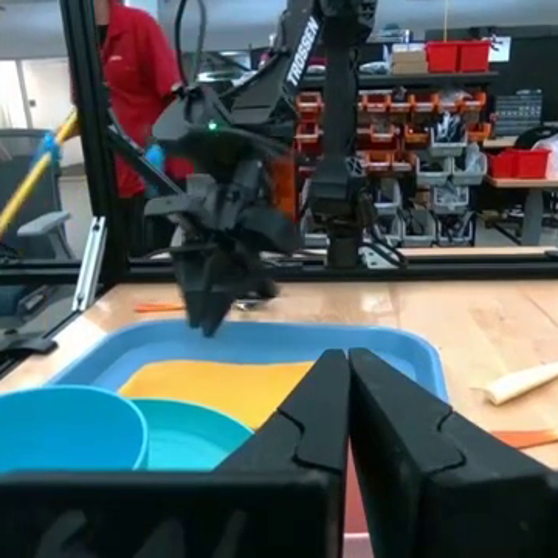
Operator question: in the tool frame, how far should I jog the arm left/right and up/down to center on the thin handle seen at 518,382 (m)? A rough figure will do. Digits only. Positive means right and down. [0.20, 0.19]
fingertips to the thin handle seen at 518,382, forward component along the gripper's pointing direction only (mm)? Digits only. 304
